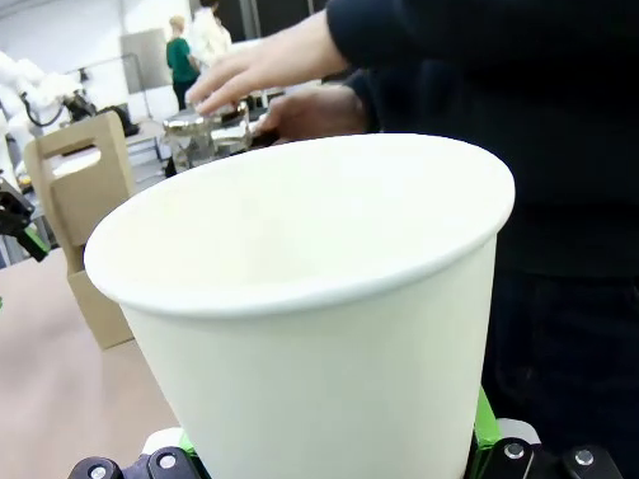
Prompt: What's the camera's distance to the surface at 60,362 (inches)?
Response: Around 17.0 inches.

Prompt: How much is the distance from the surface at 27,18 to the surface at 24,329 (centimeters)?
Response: Around 612.6 centimeters.

